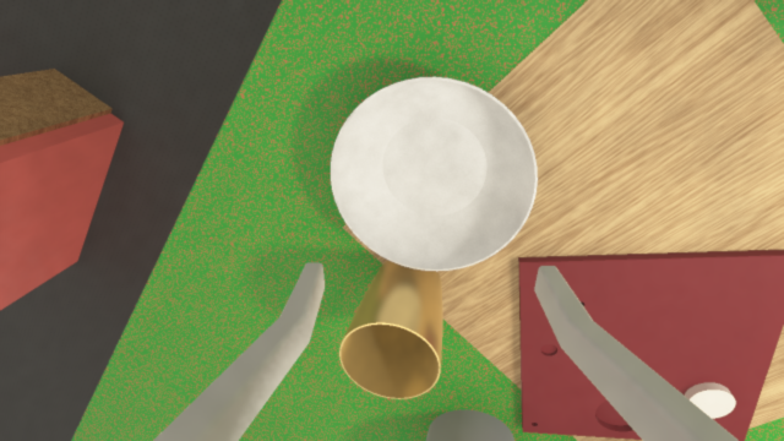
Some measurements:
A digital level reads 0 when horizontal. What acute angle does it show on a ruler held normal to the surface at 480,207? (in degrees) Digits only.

63

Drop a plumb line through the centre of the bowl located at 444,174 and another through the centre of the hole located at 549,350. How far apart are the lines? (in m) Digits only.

0.209

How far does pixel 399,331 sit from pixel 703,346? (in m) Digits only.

0.265

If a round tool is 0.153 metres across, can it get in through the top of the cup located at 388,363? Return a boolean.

false

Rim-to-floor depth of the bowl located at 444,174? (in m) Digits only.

0.034

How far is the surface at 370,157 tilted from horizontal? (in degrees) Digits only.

28

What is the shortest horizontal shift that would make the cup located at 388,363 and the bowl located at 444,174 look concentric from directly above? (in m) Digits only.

0.121

